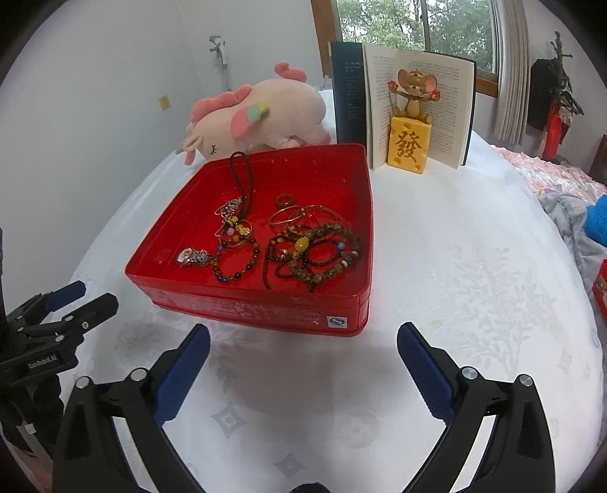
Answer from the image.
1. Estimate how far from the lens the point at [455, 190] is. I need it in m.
Maybe 0.289 m.
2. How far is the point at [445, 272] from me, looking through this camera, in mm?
Roughly 208 mm.
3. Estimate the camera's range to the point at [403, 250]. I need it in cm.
The depth is 23.7 cm.
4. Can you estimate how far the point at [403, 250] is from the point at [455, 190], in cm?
I'd say 16.3 cm.
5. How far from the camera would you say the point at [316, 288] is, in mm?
Maybe 225 mm.
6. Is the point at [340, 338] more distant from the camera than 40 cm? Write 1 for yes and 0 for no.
0
